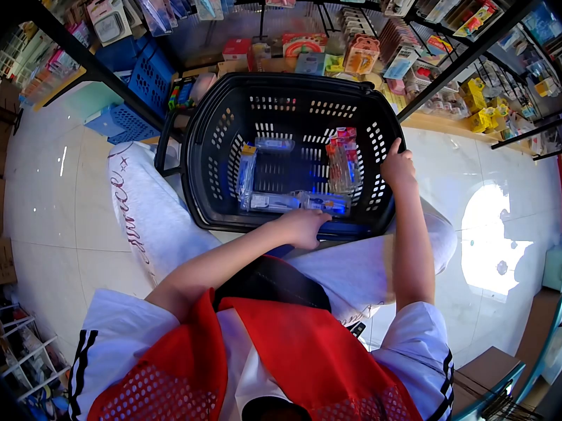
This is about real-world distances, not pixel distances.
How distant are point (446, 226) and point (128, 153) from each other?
0.634m

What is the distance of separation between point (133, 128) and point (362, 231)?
2.572 feet

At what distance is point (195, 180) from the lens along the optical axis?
0.433 m

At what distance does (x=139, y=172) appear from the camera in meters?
0.340

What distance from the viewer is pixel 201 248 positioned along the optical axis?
0.414 m

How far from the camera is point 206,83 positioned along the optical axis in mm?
609

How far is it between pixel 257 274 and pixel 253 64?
752 mm

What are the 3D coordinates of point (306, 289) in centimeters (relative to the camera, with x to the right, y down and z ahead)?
(4.4, 13.6, 35.3)

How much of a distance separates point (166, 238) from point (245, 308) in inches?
9.44

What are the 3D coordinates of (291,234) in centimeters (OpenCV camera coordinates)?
(1.9, 4.1, 37.3)

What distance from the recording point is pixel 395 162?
35.9 cm

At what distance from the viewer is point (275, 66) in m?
0.707

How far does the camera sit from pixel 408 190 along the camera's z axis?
12.36 inches

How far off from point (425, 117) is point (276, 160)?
678 mm

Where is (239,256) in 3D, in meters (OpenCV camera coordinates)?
(-0.066, 0.073, 0.337)

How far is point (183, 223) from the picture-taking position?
15.70 inches

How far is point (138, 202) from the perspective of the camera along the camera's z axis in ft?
1.100
